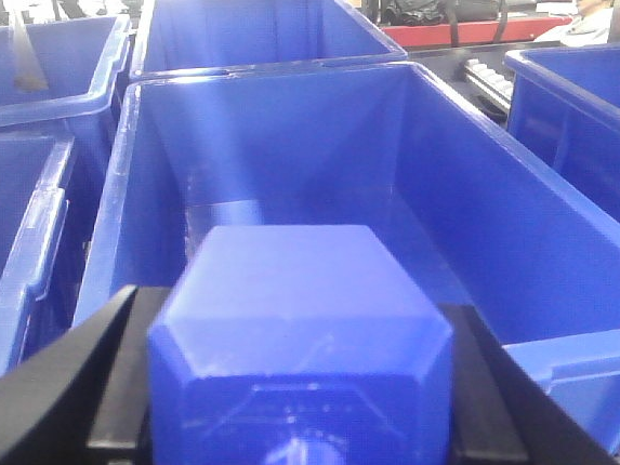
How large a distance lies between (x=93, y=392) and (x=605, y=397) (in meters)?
0.317

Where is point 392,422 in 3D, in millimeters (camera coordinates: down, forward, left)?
(24, 70, -10)

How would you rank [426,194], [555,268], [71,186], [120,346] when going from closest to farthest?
[120,346], [555,268], [71,186], [426,194]

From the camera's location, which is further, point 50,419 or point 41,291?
point 41,291

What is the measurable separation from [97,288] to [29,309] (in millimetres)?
45

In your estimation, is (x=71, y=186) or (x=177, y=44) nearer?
(x=71, y=186)

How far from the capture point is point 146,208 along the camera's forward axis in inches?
18.81

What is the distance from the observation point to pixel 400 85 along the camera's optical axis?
666 mm

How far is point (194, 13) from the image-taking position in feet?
3.315

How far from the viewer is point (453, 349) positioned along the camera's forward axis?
0.314ft

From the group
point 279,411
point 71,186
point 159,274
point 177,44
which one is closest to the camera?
point 279,411

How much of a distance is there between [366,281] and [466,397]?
0.023m

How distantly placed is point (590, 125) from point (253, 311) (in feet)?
1.935

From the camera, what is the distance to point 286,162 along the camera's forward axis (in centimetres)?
69.2

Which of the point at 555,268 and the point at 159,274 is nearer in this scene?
the point at 555,268

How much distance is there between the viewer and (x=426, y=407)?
7.0 centimetres

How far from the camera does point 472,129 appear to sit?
1.707ft

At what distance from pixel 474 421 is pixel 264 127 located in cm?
60.6

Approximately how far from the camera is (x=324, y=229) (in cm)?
10.9

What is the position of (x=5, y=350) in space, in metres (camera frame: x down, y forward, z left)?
(0.062, 0.278, 0.159)

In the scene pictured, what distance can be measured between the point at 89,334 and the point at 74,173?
431 millimetres

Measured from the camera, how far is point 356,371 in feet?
0.222

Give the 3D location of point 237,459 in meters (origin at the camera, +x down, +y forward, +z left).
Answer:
(0.029, 0.070, 0.009)
